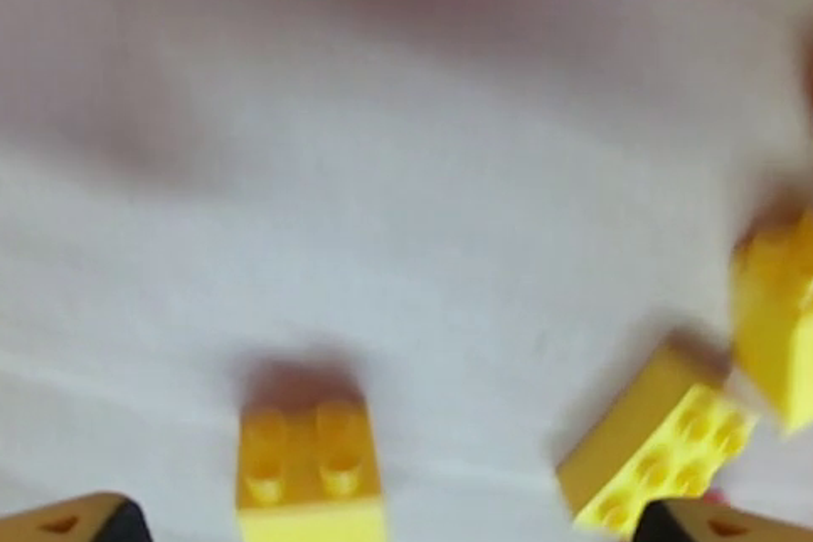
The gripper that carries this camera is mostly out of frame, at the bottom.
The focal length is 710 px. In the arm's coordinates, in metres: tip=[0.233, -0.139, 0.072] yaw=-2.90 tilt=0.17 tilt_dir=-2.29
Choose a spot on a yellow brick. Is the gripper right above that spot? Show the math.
Yellow brick: pixel (312, 499)
Where the gripper would land: (349, 298)
Offset right in the image ≈ -0.012 m
Offset up in the image ≈ -0.031 m
Image right, in the arm's axes = (cos(yaw), sin(yaw)) = (cos(-2.90), sin(-2.90)) = (-0.971, -0.239)
Image up, in the arm's axes = (-sin(yaw), cos(yaw)) = (0.239, -0.971)
Move = offset right × image right + offset up × image up = -0.012 × (-0.971, -0.239) + (-0.031) × (0.239, -0.971) = (0.004, 0.033) m
New position = tip + move = (0.233, -0.139) + (0.004, 0.033) = (0.237, -0.106) m
Length of the move = √(0.004² + 0.033²) = 0.033 m
Lined up (within 0.02 m)? 0.033 ≥ 0.02, so no
